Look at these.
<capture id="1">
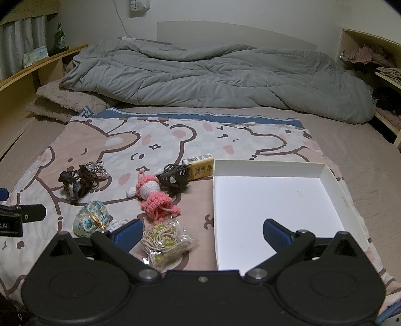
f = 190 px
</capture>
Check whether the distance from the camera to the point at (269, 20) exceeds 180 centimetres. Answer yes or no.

no

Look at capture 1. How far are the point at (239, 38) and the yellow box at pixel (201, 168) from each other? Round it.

The distance separating the point at (239, 38) and the yellow box at pixel (201, 168) is roughly 108 centimetres.

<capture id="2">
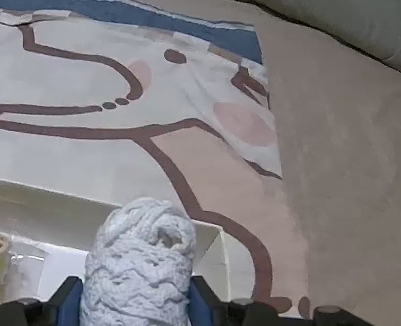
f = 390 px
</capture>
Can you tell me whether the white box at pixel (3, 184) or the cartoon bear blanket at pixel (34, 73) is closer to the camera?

Out of the white box at pixel (3, 184) and the cartoon bear blanket at pixel (34, 73), closest to the camera is the white box.

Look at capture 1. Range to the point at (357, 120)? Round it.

The distance between the camera and the point at (357, 120) comes out to 79 centimetres.

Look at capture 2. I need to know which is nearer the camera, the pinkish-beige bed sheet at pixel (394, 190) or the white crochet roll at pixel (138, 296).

Between the pinkish-beige bed sheet at pixel (394, 190) and the white crochet roll at pixel (138, 296), the lens is nearest to the white crochet roll.

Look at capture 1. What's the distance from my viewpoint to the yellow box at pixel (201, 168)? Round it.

The yellow box at pixel (201, 168) sits 44 centimetres from the camera.

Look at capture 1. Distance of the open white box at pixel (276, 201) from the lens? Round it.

The distance between the camera and the open white box at pixel (276, 201) comes out to 41 centimetres.

